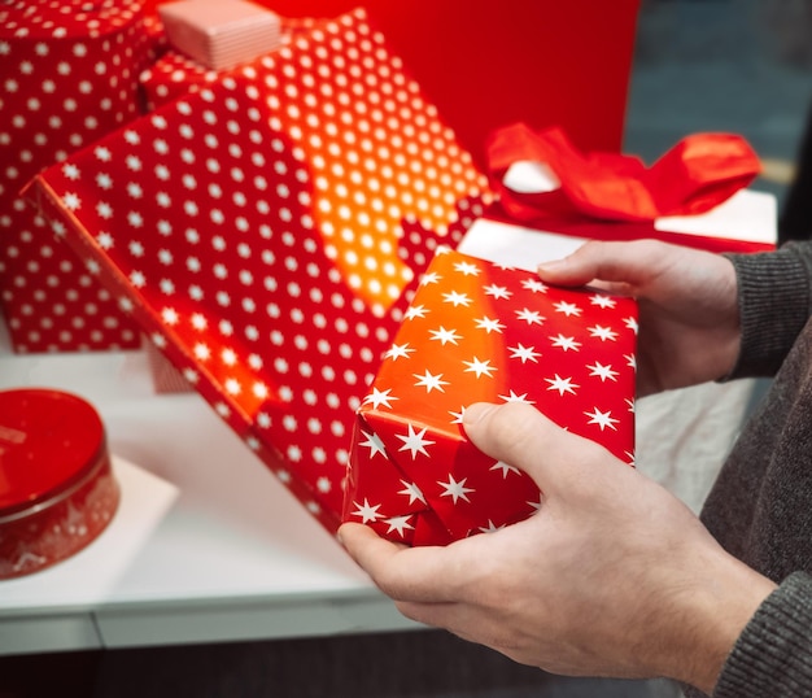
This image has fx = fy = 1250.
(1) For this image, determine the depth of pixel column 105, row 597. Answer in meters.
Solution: 0.740 meters.
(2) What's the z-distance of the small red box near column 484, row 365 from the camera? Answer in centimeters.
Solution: 59.0 centimeters.
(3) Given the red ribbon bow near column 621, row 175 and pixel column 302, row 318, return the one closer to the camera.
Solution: Pixel column 302, row 318.
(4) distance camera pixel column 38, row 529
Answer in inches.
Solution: 28.7 inches.
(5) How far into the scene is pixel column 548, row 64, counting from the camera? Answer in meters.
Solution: 0.969 meters.
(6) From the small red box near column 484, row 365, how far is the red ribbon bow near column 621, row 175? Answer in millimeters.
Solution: 323 millimeters.
